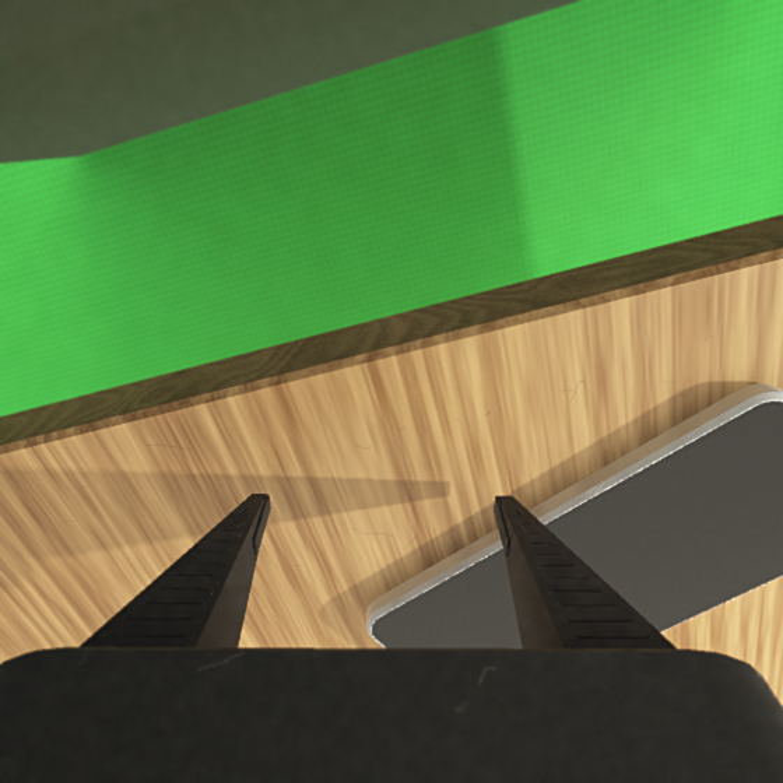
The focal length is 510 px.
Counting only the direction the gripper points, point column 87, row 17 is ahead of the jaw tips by 9 inches.
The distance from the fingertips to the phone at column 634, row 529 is 3 inches.
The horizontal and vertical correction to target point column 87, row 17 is 7 inches left and 6 inches up.
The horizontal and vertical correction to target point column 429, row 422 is 1 inch right and 1 inch up.
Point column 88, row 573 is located 4 inches from the end effector's fingertips.
